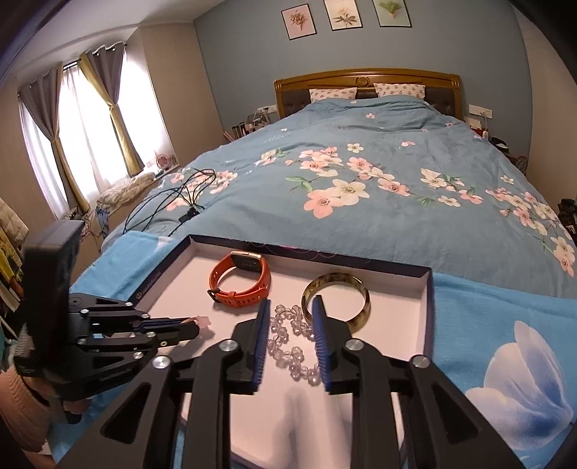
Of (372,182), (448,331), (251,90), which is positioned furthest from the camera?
(251,90)

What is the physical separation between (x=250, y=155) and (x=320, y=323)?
37.81 inches

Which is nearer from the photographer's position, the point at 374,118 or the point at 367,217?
the point at 367,217

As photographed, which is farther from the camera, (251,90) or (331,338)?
(251,90)

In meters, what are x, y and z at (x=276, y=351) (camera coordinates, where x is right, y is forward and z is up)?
(-0.011, 0.172, -0.085)

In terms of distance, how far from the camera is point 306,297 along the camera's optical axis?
0.663ft

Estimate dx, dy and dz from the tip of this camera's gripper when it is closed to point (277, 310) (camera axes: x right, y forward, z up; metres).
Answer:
(-0.012, 0.074, -0.020)

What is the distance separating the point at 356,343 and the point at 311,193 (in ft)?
1.36

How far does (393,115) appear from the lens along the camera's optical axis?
118.8 cm

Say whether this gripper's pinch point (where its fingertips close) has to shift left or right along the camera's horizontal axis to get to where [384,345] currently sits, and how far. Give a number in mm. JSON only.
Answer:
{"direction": "right", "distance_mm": 75}

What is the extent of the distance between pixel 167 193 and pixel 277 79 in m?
1.89

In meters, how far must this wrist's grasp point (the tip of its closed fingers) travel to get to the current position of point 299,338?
0.06

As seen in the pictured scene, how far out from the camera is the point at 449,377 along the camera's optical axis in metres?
0.12

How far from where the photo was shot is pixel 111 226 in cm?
157.1

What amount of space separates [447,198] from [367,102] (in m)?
1.43

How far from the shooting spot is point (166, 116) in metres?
1.81

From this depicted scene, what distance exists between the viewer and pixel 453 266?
0.942 ft

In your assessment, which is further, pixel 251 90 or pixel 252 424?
pixel 251 90

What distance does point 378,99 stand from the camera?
1344 mm

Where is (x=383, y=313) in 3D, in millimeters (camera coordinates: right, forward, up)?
(82, 177, -56)

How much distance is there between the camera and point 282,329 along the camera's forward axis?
186mm

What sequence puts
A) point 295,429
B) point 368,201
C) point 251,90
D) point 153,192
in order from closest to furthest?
point 295,429 → point 368,201 → point 153,192 → point 251,90

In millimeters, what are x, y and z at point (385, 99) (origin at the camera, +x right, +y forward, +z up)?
(745, 1317, 1178)

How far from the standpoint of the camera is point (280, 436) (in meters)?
0.12

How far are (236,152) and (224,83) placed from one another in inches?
74.43

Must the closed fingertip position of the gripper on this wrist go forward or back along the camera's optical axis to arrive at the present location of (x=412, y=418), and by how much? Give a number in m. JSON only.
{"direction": "back", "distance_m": 0.079}

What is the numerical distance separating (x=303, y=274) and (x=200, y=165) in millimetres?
1079
